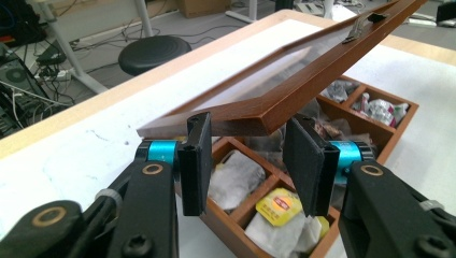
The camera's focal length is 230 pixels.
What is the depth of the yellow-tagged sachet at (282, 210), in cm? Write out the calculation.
Physical size ≈ 2.5 cm
Edge pixels: (270, 194), (289, 219)
Size in pixels = sqrt((289 - 270)^2 + (219 - 194)^2) = 31 px
Distance from the camera = focal length * physical size / size in pixels = 230 * 2.5 / 31 = 18.5 cm
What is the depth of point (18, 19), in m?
1.98
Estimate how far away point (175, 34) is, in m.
2.15
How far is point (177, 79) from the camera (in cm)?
42.2
